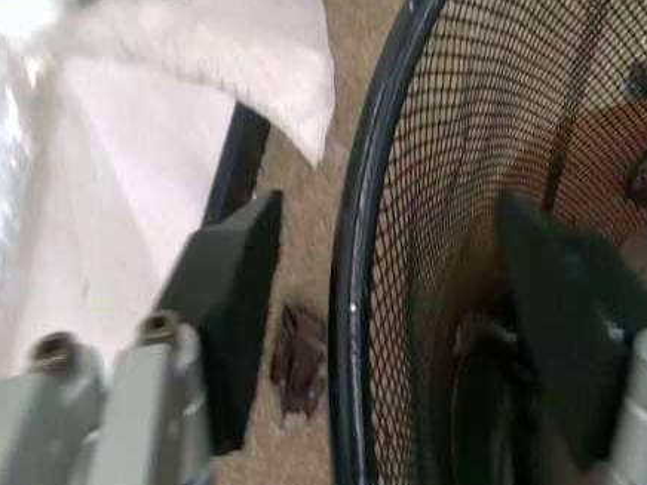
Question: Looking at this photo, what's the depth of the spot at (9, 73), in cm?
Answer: Estimated at 20.1cm.

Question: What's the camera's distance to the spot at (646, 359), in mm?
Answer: About 80mm from the camera.

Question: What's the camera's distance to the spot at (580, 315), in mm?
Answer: Depth: 95mm.

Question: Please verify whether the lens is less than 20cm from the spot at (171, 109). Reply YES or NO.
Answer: NO

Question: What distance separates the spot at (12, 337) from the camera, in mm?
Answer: 221mm, roughly.

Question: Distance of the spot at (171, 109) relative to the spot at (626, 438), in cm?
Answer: Roughly 28.5cm.

